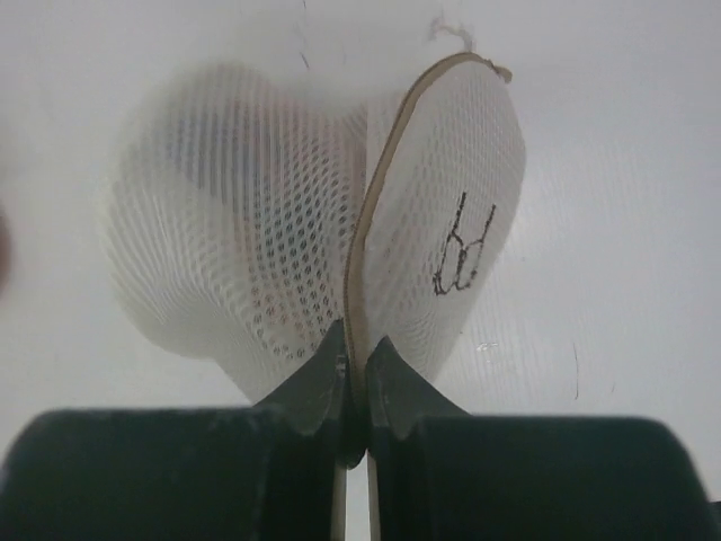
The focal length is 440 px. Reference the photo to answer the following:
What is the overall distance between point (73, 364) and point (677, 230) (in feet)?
1.679

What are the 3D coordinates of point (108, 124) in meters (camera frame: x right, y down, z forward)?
(-0.205, -0.123, 0.353)

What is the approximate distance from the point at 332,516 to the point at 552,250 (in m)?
0.303

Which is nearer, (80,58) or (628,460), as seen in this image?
(628,460)

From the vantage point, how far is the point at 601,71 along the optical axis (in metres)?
0.304

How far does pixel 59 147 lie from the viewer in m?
0.361

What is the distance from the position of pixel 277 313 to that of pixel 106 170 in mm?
275

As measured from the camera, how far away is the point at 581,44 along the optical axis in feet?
0.992

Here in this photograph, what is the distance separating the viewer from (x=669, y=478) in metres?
0.030

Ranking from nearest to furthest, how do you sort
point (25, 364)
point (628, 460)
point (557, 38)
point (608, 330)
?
point (628, 460) → point (557, 38) → point (608, 330) → point (25, 364)

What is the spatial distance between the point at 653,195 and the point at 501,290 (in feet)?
0.414

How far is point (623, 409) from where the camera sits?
1.133ft

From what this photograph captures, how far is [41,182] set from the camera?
0.368 meters

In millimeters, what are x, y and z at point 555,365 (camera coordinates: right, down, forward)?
(153, 70, 345)

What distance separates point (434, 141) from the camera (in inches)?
6.72

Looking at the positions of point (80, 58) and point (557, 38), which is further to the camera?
point (80, 58)

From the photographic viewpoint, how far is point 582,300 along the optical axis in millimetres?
333

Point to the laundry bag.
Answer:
(242, 227)
